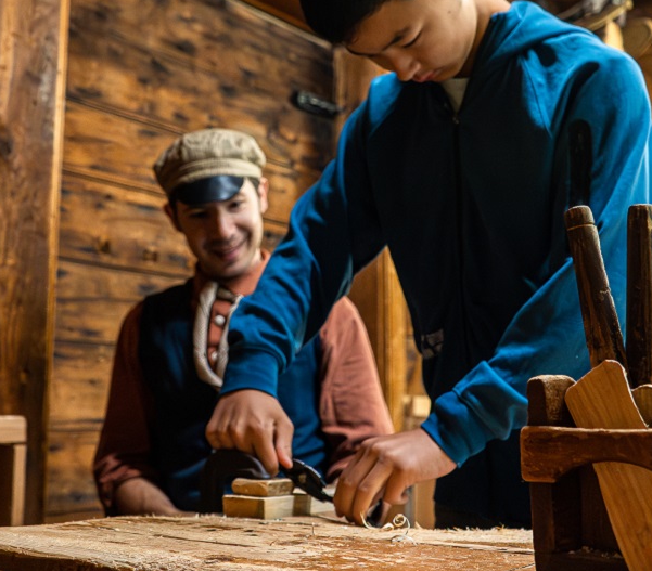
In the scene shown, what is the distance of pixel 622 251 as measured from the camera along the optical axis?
4.02 feet

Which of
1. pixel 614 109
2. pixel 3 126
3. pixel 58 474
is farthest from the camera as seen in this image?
pixel 58 474

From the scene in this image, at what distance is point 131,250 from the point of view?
9.67 ft

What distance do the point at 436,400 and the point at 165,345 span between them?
121 centimetres

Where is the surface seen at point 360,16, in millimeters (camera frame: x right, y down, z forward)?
(49, -380, 1353)

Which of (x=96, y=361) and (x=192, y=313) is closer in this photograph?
(x=192, y=313)

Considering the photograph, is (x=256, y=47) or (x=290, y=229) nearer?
(x=290, y=229)

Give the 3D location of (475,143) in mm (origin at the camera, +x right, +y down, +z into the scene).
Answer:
(228, -216, 1460)

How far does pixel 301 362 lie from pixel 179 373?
0.93 feet

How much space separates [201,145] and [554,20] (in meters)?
1.06

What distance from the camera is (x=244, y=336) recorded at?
1.52m

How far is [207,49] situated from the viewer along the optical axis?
3.25 metres

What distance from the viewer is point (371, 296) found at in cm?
334

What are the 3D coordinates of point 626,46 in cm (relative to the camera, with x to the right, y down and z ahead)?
(127, -101, 402)

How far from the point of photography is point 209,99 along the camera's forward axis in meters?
3.26

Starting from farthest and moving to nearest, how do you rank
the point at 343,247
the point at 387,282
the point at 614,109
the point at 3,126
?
the point at 387,282 > the point at 3,126 > the point at 343,247 > the point at 614,109

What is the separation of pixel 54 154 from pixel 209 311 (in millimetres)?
504

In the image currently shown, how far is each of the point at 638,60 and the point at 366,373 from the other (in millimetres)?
3273

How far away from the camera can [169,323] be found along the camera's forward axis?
2.35m

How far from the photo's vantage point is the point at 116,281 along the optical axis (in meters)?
2.90

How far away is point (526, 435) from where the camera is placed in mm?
834

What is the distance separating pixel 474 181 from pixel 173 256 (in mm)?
1791

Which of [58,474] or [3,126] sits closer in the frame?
[3,126]
